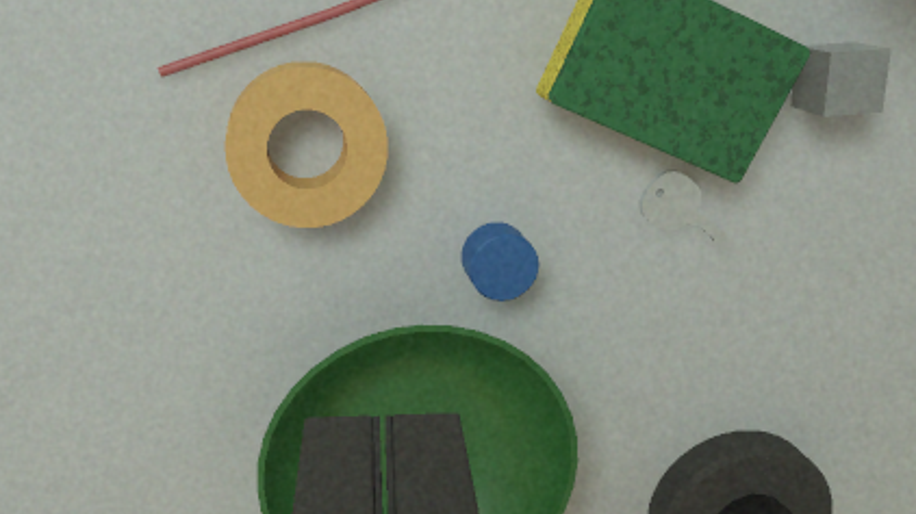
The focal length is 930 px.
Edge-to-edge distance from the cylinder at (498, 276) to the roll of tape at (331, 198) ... 5.1 centimetres
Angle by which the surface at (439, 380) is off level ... 2°
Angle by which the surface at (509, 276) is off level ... 0°
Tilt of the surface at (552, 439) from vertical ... 30°
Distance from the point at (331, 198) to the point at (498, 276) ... 7.9 centimetres
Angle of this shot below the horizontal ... 68°
